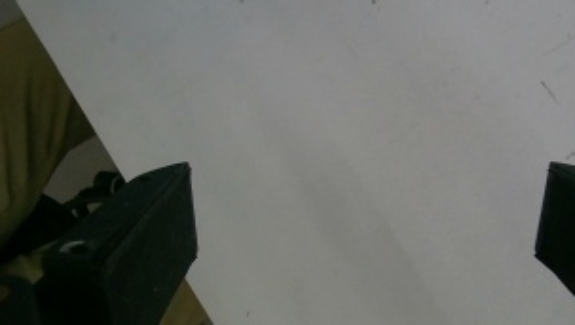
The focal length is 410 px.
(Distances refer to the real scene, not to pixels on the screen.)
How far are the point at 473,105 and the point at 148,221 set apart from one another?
0.21 meters

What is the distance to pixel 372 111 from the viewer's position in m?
0.24

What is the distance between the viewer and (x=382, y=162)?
238 millimetres

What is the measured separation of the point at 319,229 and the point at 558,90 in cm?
16.3

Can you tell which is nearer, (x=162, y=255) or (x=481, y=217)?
(x=162, y=255)

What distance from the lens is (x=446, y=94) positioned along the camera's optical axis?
23.8 cm

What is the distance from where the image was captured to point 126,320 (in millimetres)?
70

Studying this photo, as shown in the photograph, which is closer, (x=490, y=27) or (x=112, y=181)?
(x=490, y=27)

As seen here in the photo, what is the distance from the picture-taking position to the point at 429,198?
23.1cm

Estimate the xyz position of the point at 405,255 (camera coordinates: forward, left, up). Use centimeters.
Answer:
(22.9, -6.7, -5.3)

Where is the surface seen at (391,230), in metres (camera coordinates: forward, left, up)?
(0.232, -0.060, -0.039)

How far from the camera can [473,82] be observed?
0.776ft

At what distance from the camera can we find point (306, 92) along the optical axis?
251mm

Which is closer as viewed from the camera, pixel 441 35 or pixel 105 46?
pixel 441 35

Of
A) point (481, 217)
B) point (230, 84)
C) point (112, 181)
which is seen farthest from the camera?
point (112, 181)

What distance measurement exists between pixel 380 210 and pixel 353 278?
4.1 cm

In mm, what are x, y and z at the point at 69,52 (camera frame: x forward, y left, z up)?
(278, 139, 71)

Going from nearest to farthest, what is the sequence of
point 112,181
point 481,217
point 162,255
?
point 162,255
point 481,217
point 112,181

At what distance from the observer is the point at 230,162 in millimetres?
251

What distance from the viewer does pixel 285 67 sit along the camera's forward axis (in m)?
0.26

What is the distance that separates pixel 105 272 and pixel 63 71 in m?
0.25

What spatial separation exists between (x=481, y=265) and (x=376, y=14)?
0.530 feet

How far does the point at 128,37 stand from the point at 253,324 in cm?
19.4
